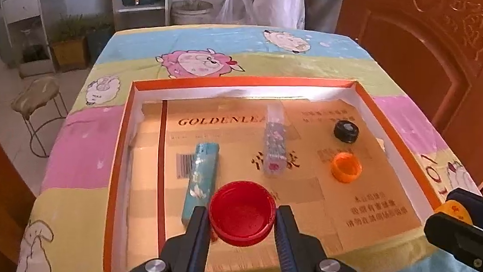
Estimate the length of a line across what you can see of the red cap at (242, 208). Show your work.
Physical span ≈ 3.0 cm
Opposite edges: (242, 180), (242, 245)
Span in the image = 245 - 180 = 65 px
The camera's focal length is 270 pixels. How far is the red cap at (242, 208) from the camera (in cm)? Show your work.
Depth = focal length · physical span / span in the image = 270 · 3.0 / 65 = 12.5 cm
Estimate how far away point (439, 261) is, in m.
0.20
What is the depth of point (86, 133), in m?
0.28
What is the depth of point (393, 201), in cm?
25.1
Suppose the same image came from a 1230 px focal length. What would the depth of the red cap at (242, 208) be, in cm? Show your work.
Depth = focal length · physical span / span in the image = 1230 · 3.0 / 65 = 56.8 cm
